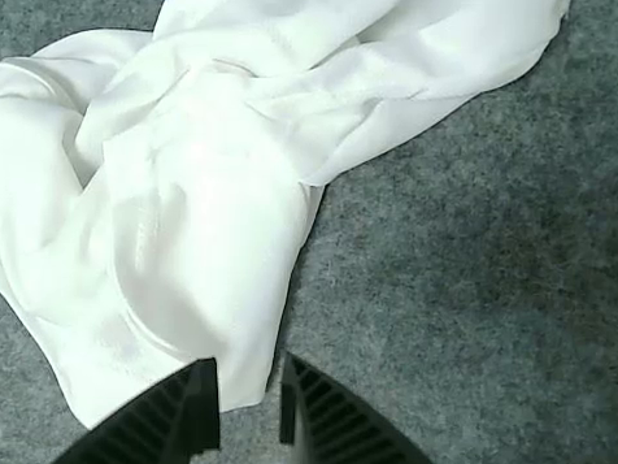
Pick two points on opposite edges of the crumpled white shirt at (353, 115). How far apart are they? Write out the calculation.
Actual size ≈ 24.2 cm
Opposite edges: (3, 296), (569, 5)
Size in the image = √((569 − 3)² + (296 − 5)²) = 636 px
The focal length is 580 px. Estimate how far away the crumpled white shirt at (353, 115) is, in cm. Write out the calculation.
Depth = focal length × actual size ÷ size in the image = 580 × 24.2 ÷ 636 = 22.1 cm
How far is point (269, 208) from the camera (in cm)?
21.4
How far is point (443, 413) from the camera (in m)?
0.229
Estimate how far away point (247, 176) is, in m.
0.209
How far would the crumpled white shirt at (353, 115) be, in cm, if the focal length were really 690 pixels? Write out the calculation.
Depth = focal length × actual size ÷ size in the image = 690 × 24.2 ÷ 636 = 26.3 cm
